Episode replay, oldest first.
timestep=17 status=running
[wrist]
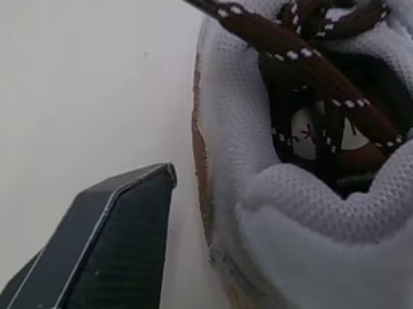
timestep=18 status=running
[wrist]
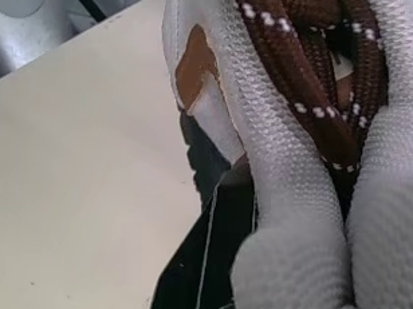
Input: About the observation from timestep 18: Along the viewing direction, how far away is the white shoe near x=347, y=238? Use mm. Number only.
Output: 60
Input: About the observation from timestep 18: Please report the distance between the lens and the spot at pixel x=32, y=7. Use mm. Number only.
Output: 503
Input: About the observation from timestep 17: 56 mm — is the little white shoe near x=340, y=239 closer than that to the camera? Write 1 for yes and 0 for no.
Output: 0
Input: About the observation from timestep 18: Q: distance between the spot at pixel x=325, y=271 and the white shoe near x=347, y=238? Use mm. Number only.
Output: 6
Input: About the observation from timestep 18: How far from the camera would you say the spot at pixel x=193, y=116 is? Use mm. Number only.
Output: 106
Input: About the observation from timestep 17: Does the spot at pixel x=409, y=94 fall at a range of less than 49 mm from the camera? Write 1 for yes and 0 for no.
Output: 0
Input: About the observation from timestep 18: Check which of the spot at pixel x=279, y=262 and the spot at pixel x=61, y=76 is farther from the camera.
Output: spot at pixel x=61, y=76
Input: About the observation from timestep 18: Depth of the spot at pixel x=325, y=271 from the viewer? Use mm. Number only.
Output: 57
